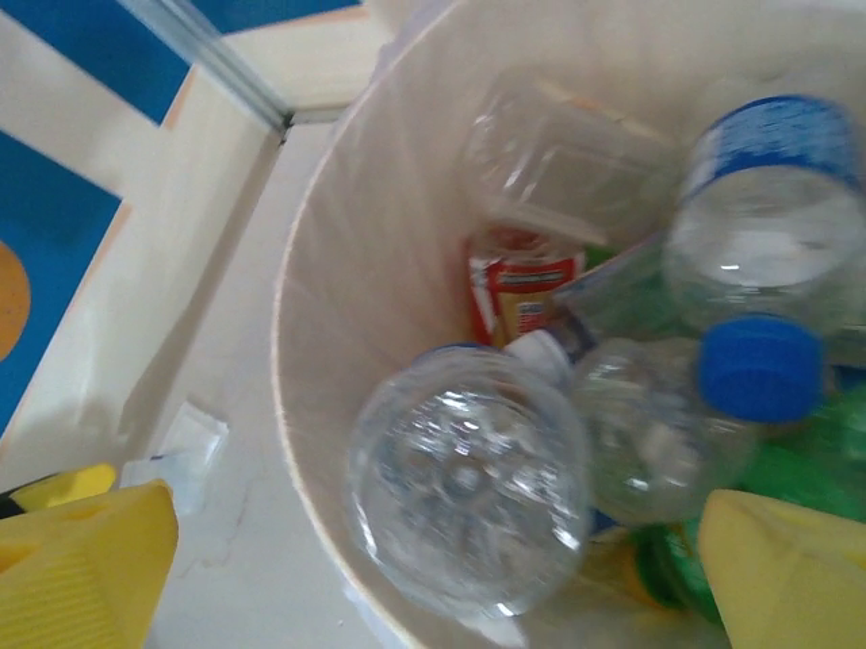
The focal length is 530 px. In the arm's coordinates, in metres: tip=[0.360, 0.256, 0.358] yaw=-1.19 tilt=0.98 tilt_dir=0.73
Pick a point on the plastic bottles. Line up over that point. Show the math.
Plastic bottles: pixel (636, 431)
Spot straight below the gripper: (552, 536)
Error right in the picture ≈ 0.025 m
Error up in the picture ≈ 0.033 m
Picture right, in the arm's axes = (cos(yaw), sin(yaw)) = (cos(-1.19), sin(-1.19)) = (0.372, -0.928)
Picture up, in the arm's axes = (-sin(yaw), cos(yaw)) = (0.928, 0.372)
Move = error right × picture right + error up × picture up = 0.025 × (0.372, -0.928) + 0.033 × (0.928, 0.372) = (0.040, -0.011) m
Goal = tip + move = (0.360, 0.256) + (0.040, -0.011) = (0.400, 0.245) m
Distance to move = √(0.040² + (-0.011)²) = 0.041 m
Already lined up (within 0.02 m)? 0.041 ≥ 0.02, so no
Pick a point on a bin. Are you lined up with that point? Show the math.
Bin: pixel (337, 285)
Spot straight below the gripper: (552, 536)
Error right in the picture ≈ -0.077 m
Error up in the picture ≈ 0.095 m
Picture right, in the arm's axes = (cos(yaw), sin(yaw)) = (cos(-1.19), sin(-1.19)) = (0.372, -0.928)
Picture up, in the arm's axes = (-sin(yaw), cos(yaw)) = (0.928, 0.372)
Move = error right × picture right + error up × picture up = -0.077 × (0.372, -0.928) + 0.095 × (0.928, 0.372) = (0.060, 0.107) m
Goal = tip + move = (0.360, 0.256) + (0.060, 0.107) = (0.420, 0.363) m
Distance to move = √(0.060² + 0.107²) = 0.123 m
Lined up (within 0.02 m)? 0.123 ≥ 0.02, so no
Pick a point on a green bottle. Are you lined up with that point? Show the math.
Green bottle: pixel (812, 467)
Spot straight below the gripper: (552, 536)
Error right in the picture ≈ 0.074 m
Error up in the picture ≈ 0.020 m
Picture right, in the arm's axes = (cos(yaw), sin(yaw)) = (cos(-1.19), sin(-1.19)) = (0.372, -0.928)
Picture up, in the arm's axes = (-sin(yaw), cos(yaw)) = (0.928, 0.372)
Move = error right × picture right + error up × picture up = 0.074 × (0.372, -0.928) + 0.020 × (0.928, 0.372) = (0.046, -0.061) m
Goal = tip + move = (0.360, 0.256) + (0.046, -0.061) = (0.406, 0.195) m
Distance to move = √(0.046² + (-0.061)²) = 0.076 m
Lined up (within 0.02 m)? 0.076 ≥ 0.02, so no
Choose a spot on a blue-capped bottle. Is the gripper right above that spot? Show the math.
Blue-capped bottle: pixel (758, 367)
Spot straight below the gripper: (552, 536)
Error right in the picture ≈ 0.062 m
Error up in the picture ≈ 0.043 m
Picture right, in the arm's axes = (cos(yaw), sin(yaw)) = (cos(-1.19), sin(-1.19)) = (0.372, -0.928)
Picture up, in the arm's axes = (-sin(yaw), cos(yaw)) = (0.928, 0.372)
Move = error right × picture right + error up × picture up = 0.062 × (0.372, -0.928) + 0.043 × (0.928, 0.372) = (0.063, -0.042) m
Goal = tip + move = (0.360, 0.256) + (0.063, -0.042) = (0.423, 0.214) m
Distance to move = √(0.063² + (-0.042)²) = 0.076 m
Lined up (within 0.02 m)? 0.076 ≥ 0.02, so no
